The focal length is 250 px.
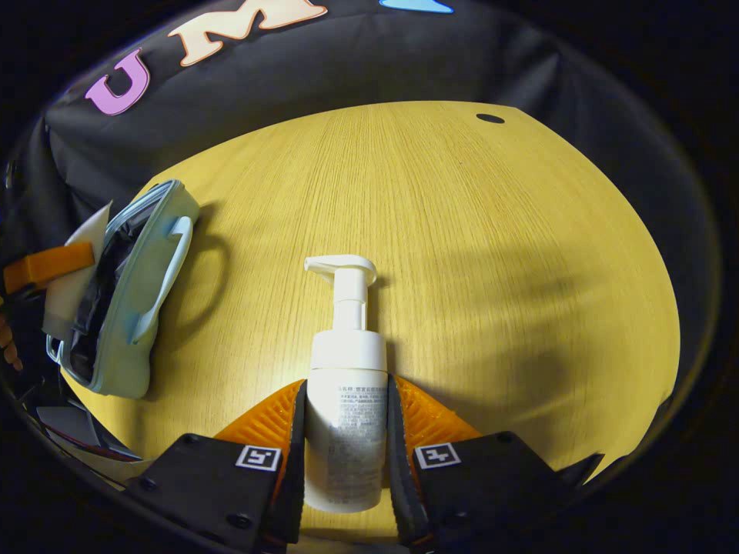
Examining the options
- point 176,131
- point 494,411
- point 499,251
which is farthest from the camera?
point 176,131

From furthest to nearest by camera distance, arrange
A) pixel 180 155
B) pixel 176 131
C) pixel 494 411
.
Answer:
1. pixel 180 155
2. pixel 176 131
3. pixel 494 411

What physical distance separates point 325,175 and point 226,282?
0.612 feet

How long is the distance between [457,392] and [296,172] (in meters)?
0.34

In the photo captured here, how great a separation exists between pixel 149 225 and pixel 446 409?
316 mm

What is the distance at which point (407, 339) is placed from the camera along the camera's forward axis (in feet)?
0.54

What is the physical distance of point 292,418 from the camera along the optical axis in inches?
3.59

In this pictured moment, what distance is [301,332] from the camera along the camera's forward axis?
0.584 ft

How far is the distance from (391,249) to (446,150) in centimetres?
20.2

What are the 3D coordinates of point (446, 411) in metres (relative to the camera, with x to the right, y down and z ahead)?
(0.039, 0.072, 0.097)

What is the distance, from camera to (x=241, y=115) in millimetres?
430

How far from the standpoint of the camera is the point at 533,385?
0.422 ft

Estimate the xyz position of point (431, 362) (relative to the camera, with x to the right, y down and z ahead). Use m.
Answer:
(0.043, 0.065, 0.152)

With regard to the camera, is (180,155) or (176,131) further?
(180,155)

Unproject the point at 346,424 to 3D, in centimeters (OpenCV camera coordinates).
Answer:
(-1.0, 8.2, 9.9)

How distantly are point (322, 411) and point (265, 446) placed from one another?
0.135 feet

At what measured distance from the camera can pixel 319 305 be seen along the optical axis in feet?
0.62

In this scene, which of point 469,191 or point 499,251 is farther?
point 469,191

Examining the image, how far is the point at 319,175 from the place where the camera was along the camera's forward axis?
0.28 meters

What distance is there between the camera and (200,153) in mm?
497

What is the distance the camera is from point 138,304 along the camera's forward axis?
157 mm

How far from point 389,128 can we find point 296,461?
1.480 feet
